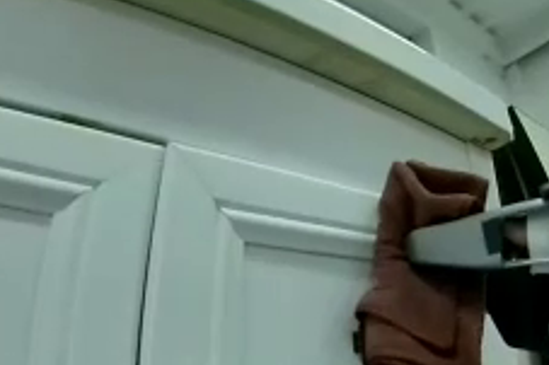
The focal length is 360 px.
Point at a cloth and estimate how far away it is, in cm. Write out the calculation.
Location: (424, 296)
Endpoints: (371, 274), (482, 284)
Span in the image = sqrt((482 - 371)^2 + (284 - 274)^2) = 111 px
Actual span ≈ 7.1 cm
Distance = focal length * actual span / span in the image = 360 * 7.1 / 111 = 23.0 cm
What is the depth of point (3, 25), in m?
0.162
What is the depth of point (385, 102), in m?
0.323
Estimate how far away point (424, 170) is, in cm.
23.6
